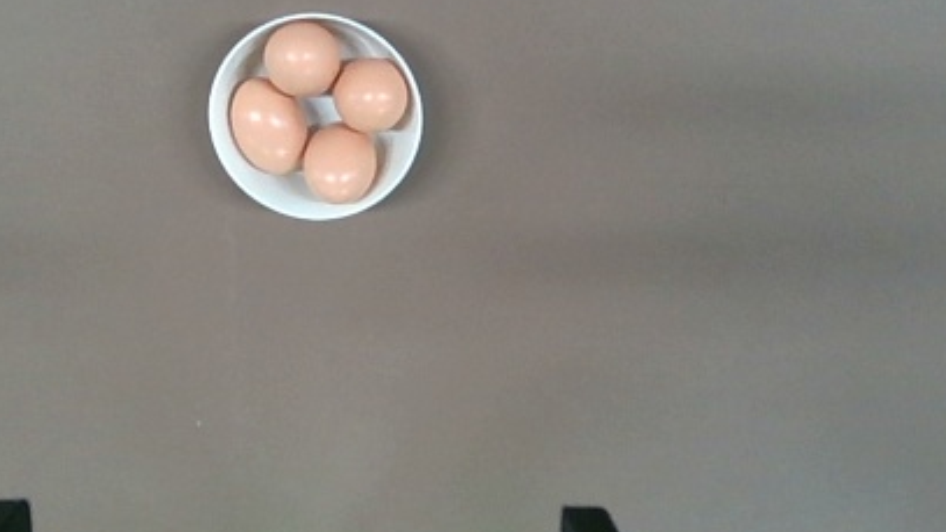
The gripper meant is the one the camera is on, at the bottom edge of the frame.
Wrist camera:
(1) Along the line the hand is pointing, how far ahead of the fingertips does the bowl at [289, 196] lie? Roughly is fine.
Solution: 36 cm.
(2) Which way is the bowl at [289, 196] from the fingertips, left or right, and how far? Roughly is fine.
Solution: Left: 3 cm.
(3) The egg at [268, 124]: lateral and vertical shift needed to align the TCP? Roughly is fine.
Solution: Left: 4 cm and up: 6 cm.
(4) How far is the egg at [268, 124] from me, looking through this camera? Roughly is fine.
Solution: 51 cm.
